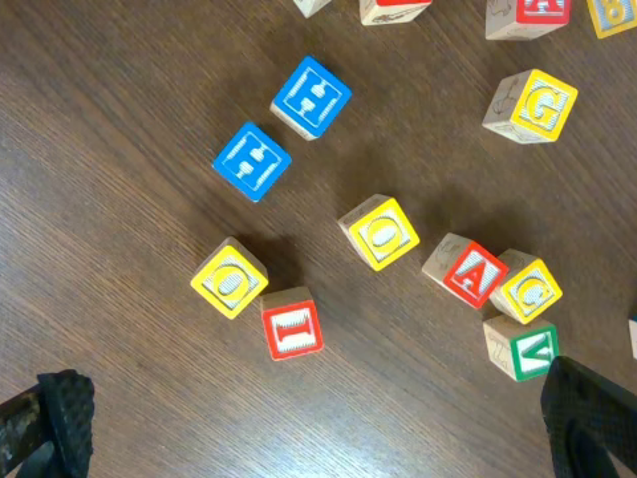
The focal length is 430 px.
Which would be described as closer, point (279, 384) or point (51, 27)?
point (51, 27)

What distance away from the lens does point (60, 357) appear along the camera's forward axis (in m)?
0.25

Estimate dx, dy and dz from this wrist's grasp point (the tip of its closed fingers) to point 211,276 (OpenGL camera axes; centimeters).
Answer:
(-5.2, 1.4, -13.1)

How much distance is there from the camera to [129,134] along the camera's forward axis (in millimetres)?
237

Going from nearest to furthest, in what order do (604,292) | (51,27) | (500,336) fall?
1. (51,27)
2. (500,336)
3. (604,292)

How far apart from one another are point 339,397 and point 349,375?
0.055 ft

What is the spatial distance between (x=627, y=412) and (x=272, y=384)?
227 mm

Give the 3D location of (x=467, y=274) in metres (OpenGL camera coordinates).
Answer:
(0.085, -0.020, -0.247)

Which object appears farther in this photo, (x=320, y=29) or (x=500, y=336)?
(x=500, y=336)

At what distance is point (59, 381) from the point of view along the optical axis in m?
0.08

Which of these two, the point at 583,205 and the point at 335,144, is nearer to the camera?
the point at 335,144

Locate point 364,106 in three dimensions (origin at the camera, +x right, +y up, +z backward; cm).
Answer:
(2.7, 7.7, -25.4)

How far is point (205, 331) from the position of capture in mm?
261

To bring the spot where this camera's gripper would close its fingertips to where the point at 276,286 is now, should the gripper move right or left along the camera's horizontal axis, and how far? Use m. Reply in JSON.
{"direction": "left", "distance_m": 0.022}

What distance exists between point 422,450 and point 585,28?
11.44 inches

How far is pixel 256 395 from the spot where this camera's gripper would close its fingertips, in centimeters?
19.2

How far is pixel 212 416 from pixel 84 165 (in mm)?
170

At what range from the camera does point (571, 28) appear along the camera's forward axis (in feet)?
0.87

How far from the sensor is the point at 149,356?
258mm

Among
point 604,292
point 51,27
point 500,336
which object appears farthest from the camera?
point 604,292

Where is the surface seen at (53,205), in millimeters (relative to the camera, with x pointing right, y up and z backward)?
(-149, 19, -236)

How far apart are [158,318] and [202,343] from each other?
3.0 centimetres

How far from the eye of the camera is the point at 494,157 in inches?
10.65

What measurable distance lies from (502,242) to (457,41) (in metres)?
0.13

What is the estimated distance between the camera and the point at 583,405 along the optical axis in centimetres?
7.8

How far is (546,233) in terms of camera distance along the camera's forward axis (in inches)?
11.17

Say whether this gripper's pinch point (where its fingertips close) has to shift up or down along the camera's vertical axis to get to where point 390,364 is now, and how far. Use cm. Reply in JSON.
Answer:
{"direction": "down", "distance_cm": 4.8}
